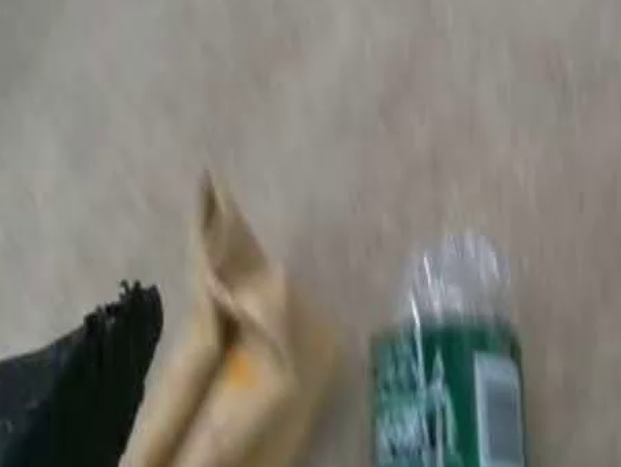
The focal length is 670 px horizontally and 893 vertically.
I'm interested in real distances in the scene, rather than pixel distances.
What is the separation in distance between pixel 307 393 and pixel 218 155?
129 mm

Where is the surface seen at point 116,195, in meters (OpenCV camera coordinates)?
(-0.108, -0.015, 0.396)

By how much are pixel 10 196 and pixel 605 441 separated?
0.35m

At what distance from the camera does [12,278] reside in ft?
1.30

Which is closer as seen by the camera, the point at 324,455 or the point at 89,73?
the point at 324,455

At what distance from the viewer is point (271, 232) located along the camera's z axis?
0.35 meters

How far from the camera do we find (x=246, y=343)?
0.912 feet

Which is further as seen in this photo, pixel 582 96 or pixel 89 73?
pixel 89 73

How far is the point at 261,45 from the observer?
40.5 cm

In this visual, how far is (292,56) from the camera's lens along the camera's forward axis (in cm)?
39.6

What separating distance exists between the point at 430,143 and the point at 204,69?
14.5 centimetres

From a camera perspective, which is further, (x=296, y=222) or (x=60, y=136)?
(x=60, y=136)

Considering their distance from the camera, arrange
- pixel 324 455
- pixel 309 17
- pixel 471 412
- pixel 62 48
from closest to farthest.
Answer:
1. pixel 471 412
2. pixel 324 455
3. pixel 309 17
4. pixel 62 48

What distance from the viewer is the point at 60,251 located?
39.3 cm

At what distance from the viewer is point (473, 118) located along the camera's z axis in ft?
1.13

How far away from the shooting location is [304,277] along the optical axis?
0.34 metres

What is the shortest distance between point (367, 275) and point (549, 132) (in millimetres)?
106

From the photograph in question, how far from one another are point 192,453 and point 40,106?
244 mm

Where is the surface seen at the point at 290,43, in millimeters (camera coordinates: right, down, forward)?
(-10, -82, 399)

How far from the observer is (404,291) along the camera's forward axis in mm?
317

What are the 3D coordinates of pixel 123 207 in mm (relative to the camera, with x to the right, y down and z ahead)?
(-103, -10, 391)

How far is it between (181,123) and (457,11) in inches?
6.46

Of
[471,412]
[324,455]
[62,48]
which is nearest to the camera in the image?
[471,412]
